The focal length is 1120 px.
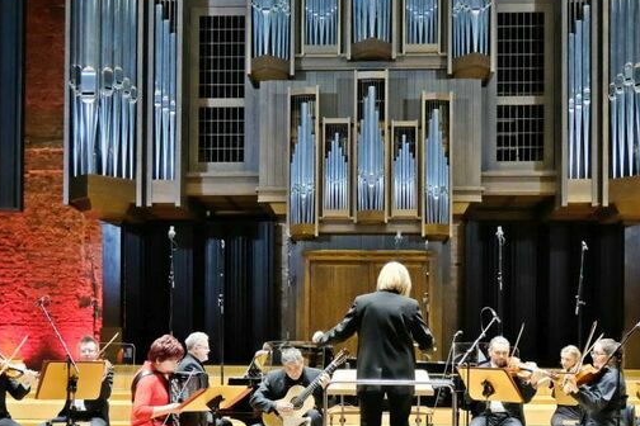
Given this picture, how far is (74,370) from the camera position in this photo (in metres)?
6.09

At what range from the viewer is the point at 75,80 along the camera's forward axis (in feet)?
35.0

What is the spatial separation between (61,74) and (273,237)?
2.80 metres

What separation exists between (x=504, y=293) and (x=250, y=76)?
342 centimetres

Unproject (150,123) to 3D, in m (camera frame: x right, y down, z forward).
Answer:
(-1.63, -0.85, 10.87)

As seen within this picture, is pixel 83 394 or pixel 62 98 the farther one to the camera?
pixel 62 98

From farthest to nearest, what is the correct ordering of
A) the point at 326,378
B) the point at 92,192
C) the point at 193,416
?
1. the point at 92,192
2. the point at 193,416
3. the point at 326,378

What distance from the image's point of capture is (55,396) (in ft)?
20.4

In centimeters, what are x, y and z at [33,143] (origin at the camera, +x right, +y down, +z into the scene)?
(-300, -72, 1186)

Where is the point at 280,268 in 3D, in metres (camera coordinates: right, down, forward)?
(-0.41, 0.57, 11.46)

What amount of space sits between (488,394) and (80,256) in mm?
6117

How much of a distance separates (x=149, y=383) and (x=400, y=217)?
14.9ft

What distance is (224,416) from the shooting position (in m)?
6.71

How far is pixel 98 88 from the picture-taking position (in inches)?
419

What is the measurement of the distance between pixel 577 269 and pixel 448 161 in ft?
7.07

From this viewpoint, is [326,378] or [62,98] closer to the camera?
[326,378]

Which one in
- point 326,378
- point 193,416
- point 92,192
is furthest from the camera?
point 92,192

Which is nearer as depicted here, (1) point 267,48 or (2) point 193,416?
(2) point 193,416

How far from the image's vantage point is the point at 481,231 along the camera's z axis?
1166cm

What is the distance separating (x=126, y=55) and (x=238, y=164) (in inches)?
57.7

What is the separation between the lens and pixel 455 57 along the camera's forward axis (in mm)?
10630

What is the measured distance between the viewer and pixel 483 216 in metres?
11.5

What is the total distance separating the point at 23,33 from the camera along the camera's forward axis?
37.7ft
